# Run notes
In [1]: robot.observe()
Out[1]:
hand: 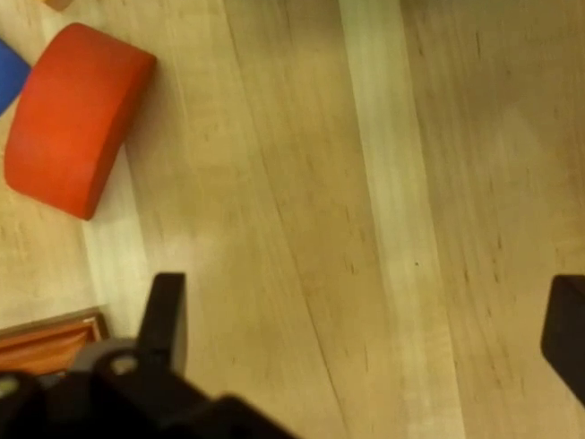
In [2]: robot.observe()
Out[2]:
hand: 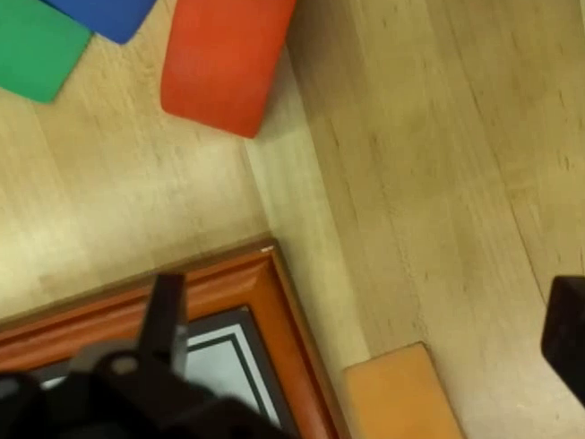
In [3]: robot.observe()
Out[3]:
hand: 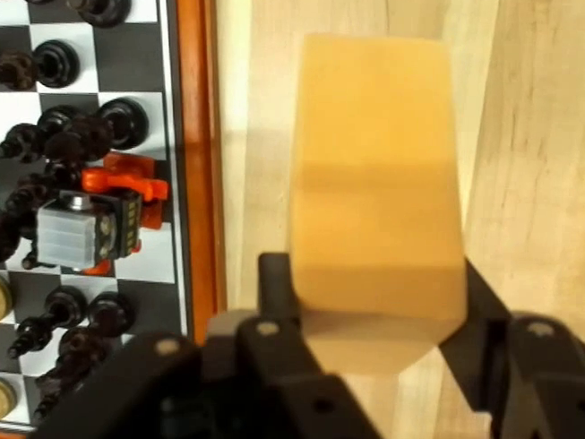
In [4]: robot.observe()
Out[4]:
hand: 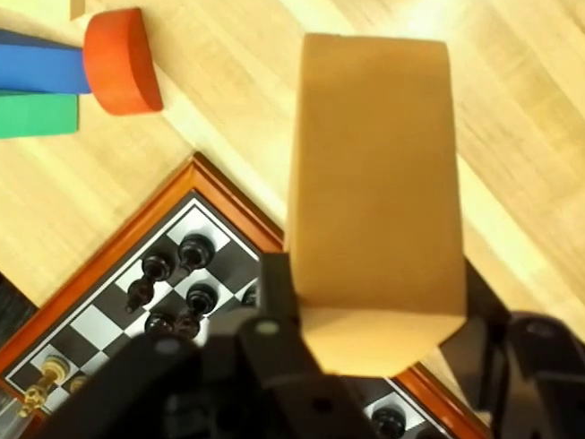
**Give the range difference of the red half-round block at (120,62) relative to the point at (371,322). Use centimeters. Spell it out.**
Thirty-one centimetres

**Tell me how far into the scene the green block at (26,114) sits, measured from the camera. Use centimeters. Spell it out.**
Fifty centimetres

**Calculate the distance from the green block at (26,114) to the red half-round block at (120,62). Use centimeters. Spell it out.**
Ten centimetres

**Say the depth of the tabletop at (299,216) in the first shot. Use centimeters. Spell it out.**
Thirty centimetres

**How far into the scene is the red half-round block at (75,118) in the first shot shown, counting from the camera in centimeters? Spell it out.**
Twenty-five centimetres

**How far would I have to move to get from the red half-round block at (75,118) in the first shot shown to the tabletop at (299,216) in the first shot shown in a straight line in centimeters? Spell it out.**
Eleven centimetres

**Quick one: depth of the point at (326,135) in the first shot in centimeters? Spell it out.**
Thirty centimetres

